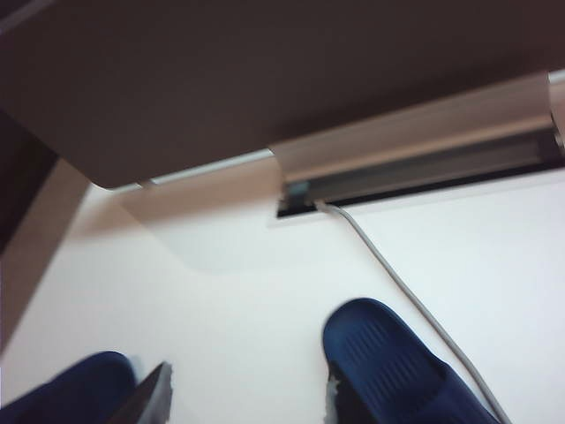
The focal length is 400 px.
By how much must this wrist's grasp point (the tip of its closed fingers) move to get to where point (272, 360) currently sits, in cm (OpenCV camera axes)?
(-0.9, 13.7, 37.2)

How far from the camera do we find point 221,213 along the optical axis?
0.67 metres

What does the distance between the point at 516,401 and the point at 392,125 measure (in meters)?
0.35

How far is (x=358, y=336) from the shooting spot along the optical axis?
406 millimetres

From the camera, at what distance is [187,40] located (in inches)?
20.17

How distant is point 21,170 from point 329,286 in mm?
3101

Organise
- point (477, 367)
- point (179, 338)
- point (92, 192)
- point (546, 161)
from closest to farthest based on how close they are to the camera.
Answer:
point (477, 367), point (546, 161), point (179, 338), point (92, 192)

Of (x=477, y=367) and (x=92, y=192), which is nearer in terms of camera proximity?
(x=477, y=367)

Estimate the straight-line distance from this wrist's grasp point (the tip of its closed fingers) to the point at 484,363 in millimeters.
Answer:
348

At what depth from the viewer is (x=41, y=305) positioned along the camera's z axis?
747 mm

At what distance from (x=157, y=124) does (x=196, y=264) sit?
0.23 m

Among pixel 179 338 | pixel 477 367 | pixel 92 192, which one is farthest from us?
pixel 92 192

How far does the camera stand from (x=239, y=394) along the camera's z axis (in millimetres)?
462

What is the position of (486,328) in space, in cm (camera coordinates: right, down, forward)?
(19.0, 11.2, 38.6)

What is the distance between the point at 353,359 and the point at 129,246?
0.49 meters

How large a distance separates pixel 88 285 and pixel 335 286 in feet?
1.55

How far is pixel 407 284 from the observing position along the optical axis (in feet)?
1.46

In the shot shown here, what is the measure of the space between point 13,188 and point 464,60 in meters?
3.14

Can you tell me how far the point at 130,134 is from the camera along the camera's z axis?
67.3cm

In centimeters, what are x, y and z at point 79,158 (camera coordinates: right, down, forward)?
(-38.7, -9.7, 75.0)

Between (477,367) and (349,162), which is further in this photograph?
(349,162)

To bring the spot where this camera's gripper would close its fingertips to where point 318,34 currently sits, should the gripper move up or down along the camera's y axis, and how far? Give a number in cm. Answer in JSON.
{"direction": "up", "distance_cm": 24.7}

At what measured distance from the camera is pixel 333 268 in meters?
0.50

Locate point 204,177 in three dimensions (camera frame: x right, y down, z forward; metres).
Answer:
(-0.155, -0.061, 0.749)

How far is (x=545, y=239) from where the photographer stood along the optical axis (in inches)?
16.06

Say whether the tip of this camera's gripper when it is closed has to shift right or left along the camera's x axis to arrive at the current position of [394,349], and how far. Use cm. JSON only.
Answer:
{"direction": "right", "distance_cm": 11.1}
